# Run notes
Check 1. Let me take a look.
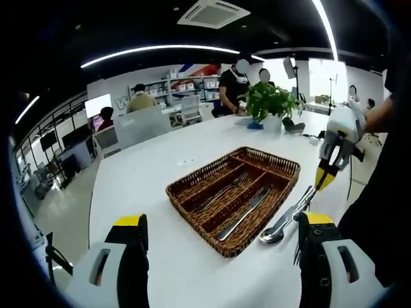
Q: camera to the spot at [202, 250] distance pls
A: 23.3cm.
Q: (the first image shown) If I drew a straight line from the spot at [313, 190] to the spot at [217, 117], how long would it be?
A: 157.2cm.
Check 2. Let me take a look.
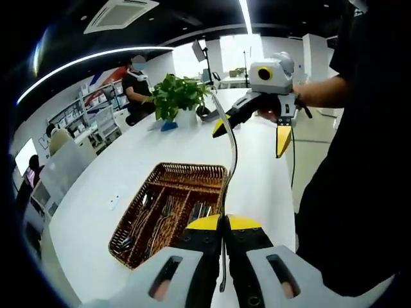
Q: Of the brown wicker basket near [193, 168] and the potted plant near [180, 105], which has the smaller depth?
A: The brown wicker basket.
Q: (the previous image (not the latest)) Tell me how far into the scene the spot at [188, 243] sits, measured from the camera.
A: 24.9cm.
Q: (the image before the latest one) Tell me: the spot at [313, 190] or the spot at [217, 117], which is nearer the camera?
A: The spot at [313, 190].
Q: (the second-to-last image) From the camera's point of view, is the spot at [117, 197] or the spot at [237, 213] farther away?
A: The spot at [117, 197].
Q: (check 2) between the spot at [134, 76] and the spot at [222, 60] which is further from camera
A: The spot at [222, 60].
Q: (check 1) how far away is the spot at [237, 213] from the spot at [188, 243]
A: 13.9cm.
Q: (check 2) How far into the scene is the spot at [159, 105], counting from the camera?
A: 64.5cm.
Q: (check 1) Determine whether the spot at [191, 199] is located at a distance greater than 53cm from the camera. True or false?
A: False.
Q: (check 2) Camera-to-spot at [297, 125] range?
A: 216.4cm.
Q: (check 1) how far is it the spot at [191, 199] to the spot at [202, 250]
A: 13.2cm.
